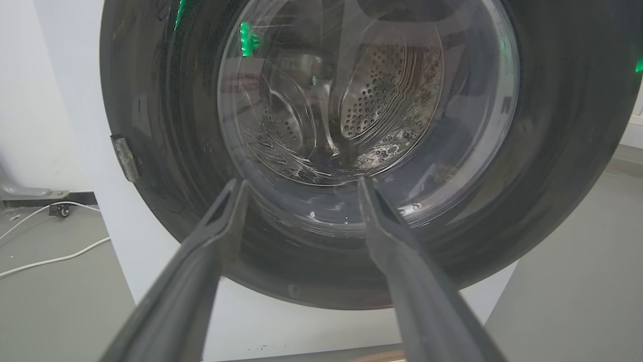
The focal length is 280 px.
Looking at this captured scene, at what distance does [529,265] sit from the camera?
0.785 meters

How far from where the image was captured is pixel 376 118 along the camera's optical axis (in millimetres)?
381

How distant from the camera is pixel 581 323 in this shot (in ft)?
2.081

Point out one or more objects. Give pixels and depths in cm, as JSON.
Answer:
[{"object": "door", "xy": [565, 141], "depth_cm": 31.3}]

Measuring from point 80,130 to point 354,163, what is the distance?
1.077 feet

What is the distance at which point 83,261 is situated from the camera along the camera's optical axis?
0.734m

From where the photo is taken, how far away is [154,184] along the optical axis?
0.949 feet

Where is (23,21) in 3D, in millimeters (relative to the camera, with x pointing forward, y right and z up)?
(642, -773, 415)

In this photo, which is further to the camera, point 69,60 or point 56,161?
point 56,161

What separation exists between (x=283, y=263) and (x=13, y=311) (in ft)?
2.350

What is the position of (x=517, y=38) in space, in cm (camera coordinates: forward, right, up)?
(28.5, 20.1, 14.6)

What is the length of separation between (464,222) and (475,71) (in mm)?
187

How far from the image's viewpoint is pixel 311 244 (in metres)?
0.377

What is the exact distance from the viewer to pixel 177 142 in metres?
0.285

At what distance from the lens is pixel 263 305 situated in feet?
1.463

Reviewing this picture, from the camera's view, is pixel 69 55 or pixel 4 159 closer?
pixel 69 55

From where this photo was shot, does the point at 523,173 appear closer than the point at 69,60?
No

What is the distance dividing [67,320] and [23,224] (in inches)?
19.93
